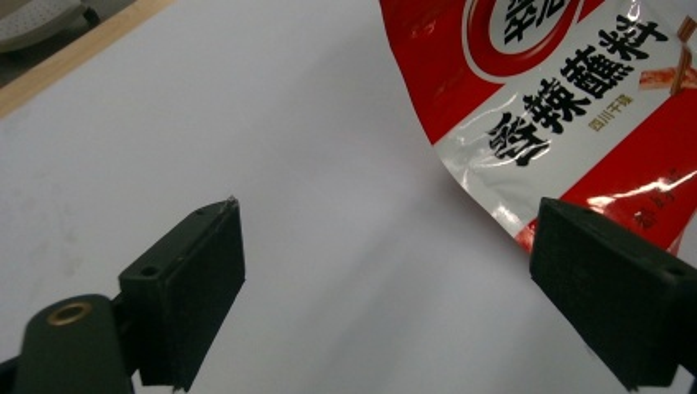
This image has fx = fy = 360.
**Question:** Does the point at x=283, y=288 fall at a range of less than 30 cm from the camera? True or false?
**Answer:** True.

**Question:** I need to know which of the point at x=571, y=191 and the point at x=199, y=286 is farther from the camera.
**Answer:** The point at x=571, y=191.

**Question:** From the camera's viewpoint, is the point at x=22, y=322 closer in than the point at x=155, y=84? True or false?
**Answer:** True.

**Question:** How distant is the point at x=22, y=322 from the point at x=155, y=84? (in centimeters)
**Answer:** 18.8 cm.

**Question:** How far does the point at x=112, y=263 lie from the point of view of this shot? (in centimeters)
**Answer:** 21.3 cm.

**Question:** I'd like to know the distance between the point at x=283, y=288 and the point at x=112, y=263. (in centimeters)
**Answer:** 11.0 cm.

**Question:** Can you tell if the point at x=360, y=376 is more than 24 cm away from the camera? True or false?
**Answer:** False.

